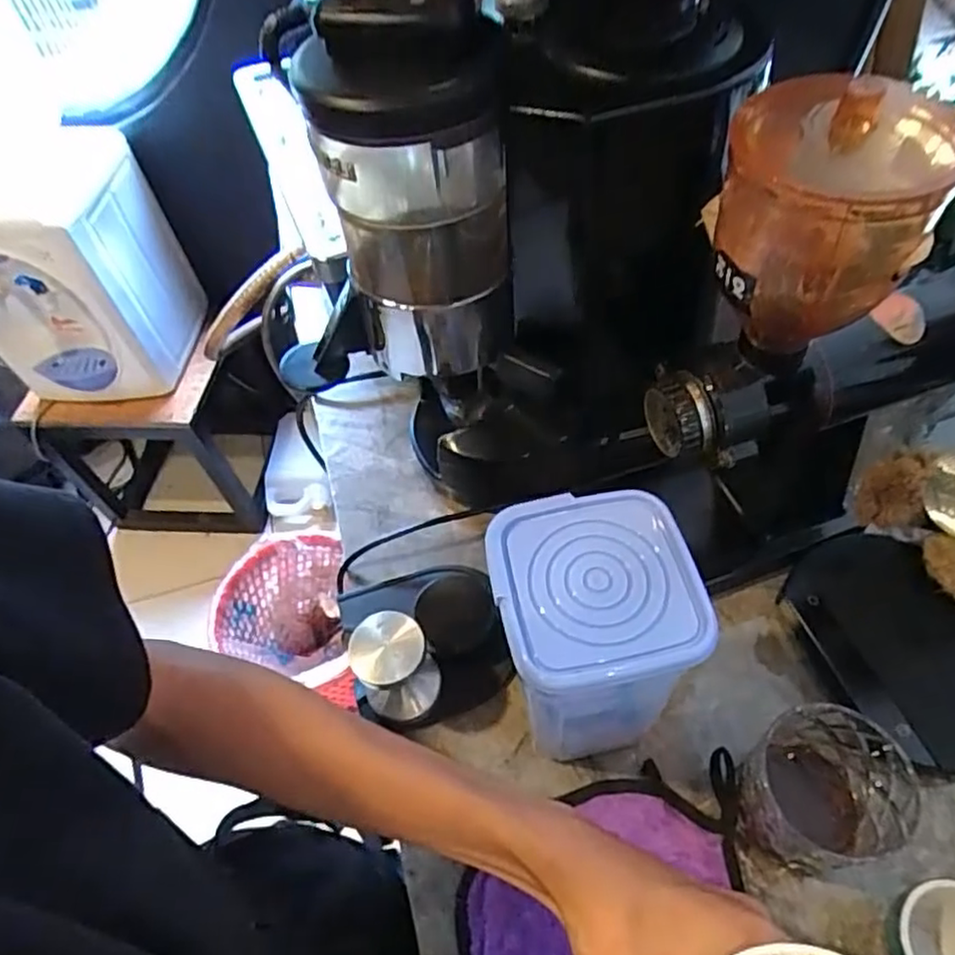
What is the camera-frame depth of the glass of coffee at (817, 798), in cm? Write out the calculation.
Opposite edges: (739, 788), (921, 788)
True span parallel to the image plane: about 11.5 cm
Apparent span = 921 - 739 = 182 px
Focal length: about 670 px
Distance = focal length * true span / apparent span = 670 * 11.5 / 182 = 42.3 cm
